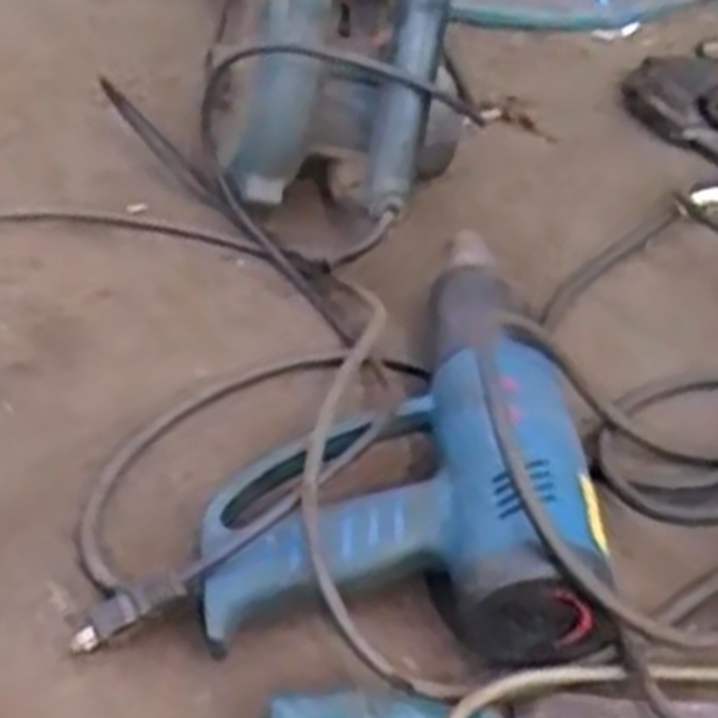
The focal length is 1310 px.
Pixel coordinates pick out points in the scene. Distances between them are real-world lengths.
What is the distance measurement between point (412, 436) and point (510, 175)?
264 millimetres

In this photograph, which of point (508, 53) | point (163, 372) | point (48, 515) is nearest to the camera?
point (48, 515)

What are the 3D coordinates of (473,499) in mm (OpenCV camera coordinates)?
(52, 64, 615)

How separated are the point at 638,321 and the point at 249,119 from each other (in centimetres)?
26.2

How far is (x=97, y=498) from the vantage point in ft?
2.229

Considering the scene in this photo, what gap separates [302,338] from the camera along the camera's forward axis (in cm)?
76.6

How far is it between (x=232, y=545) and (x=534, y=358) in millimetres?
175

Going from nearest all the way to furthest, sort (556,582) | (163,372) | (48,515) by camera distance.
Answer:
(556,582)
(48,515)
(163,372)

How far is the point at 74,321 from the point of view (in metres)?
0.781

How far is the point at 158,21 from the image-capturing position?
1.031 m

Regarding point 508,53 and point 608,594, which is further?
point 508,53

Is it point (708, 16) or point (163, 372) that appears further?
point (708, 16)

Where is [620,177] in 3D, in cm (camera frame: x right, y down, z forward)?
(18.0, -12.5, 90.6)

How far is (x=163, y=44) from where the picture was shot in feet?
3.307

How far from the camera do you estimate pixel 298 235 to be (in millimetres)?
826

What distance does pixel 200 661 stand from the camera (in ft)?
2.030

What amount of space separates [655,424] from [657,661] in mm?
155

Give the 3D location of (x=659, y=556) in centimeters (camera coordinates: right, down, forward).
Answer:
(14.7, 9.5, 66.7)

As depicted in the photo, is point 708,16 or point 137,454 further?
point 708,16

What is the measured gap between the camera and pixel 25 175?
2.905 ft

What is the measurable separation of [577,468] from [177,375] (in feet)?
0.772

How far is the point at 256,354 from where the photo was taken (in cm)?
75.6

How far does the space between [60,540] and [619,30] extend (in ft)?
2.047
